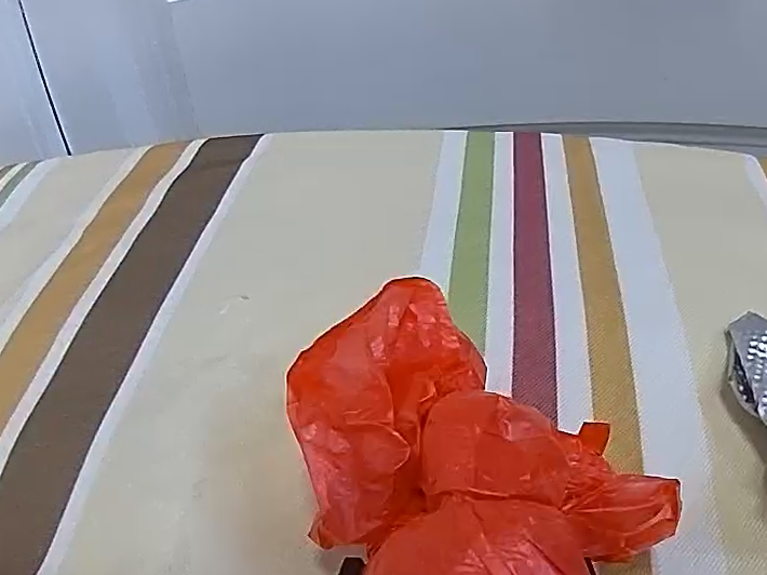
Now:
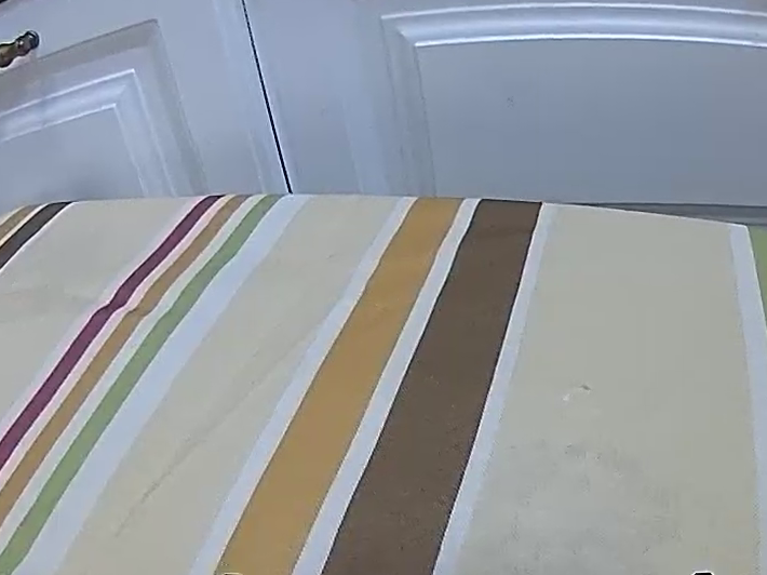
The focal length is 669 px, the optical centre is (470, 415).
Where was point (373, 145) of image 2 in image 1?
[139, 103]
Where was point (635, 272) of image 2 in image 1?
[332, 185]
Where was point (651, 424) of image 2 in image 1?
[303, 325]
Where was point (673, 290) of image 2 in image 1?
[365, 197]
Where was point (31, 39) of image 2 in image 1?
out of view
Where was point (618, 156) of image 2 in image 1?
[375, 86]
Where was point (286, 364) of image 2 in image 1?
[2, 312]
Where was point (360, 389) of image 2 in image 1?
[53, 326]
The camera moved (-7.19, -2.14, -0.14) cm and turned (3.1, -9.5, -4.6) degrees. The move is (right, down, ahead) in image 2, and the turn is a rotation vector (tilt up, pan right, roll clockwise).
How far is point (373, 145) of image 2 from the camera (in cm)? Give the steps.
Same point in image 1: (139, 103)
Lens distortion: too large to triangulate
Depth by eye ≈ 39.8 cm
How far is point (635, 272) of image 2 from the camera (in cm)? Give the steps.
Same point in image 1: (332, 185)
Lens distortion: too large to triangulate
Depth by eye ≈ 25.9 cm
